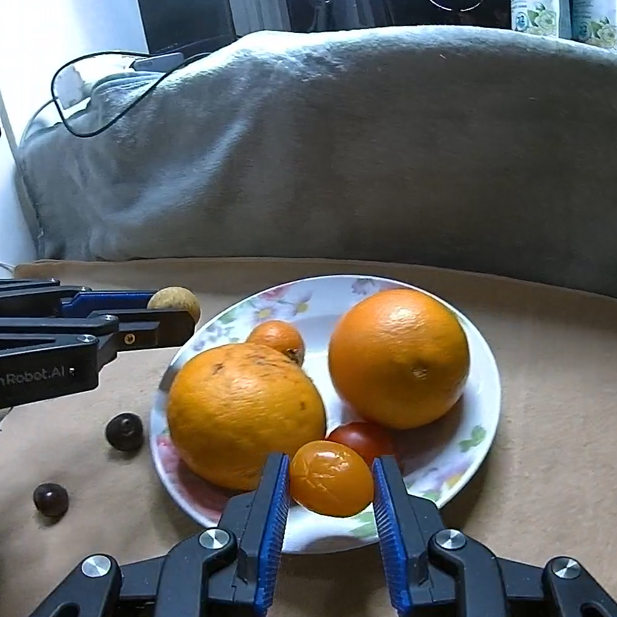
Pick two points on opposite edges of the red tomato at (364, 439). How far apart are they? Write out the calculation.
Physical size ≈ 2.3 cm
Opposite edges: (342, 425), (387, 454)
Apparent size = √((387 − 342)² + (454 − 425)²) = 54 px
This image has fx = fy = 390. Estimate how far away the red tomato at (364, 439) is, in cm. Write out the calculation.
Distance from the camera = focal length × physical size ÷ apparent size = 390 × 2.3 ÷ 54 = 16.6 cm
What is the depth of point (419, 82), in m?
0.18
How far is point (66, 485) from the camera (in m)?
0.20
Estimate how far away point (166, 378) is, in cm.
21.1
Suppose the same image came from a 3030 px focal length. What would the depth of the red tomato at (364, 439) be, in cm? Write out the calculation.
Distance from the camera = focal length × physical size ÷ apparent size = 3030 × 2.3 ÷ 54 = 129.1 cm
